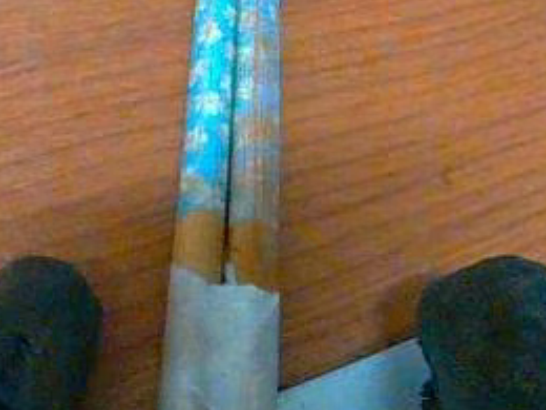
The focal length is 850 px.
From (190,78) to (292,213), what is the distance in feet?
0.09

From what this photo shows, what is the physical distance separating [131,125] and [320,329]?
40 mm

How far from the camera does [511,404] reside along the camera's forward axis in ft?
0.26

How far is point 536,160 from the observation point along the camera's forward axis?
13.8 cm

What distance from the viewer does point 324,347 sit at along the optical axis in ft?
0.36

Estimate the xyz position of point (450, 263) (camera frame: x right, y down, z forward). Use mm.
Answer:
(25, 8, 123)

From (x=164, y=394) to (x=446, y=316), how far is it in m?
0.03

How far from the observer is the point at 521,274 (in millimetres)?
96

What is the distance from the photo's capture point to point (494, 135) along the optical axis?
0.14 m

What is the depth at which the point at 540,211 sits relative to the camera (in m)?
0.13

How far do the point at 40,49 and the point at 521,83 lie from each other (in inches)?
3.12

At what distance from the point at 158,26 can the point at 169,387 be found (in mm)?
59

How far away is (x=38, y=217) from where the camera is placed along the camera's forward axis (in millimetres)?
110

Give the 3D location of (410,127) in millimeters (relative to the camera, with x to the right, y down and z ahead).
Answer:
(21, -12, 135)

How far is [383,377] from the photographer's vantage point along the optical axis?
0.364ft

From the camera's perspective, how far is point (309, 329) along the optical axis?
0.368 feet

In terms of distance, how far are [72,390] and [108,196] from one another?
0.03m

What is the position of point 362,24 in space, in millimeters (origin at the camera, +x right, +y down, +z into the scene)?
(15, -30, 143)
